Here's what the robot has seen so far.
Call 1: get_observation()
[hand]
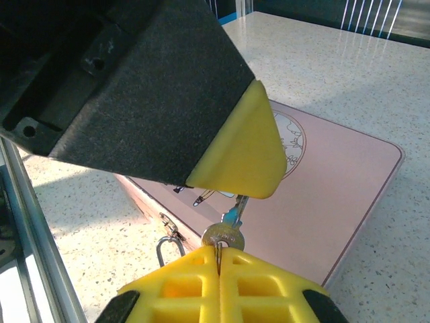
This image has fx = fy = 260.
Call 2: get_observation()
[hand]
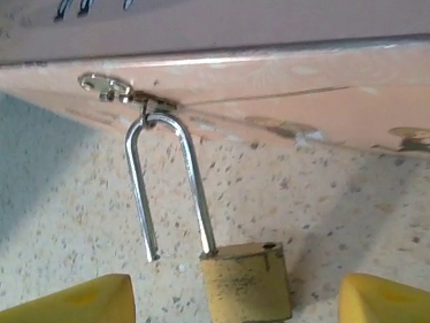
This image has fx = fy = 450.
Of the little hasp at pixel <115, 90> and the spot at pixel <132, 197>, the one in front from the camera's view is the little hasp at pixel <115, 90>.
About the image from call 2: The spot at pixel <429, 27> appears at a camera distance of 2.9 inches.
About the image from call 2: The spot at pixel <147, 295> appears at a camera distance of 8.3 inches.
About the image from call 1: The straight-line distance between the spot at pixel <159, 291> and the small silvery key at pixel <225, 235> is 1.6 inches.
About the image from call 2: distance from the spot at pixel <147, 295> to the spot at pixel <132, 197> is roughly 2.0 inches
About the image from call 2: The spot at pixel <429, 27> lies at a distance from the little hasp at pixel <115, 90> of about 3.9 inches.
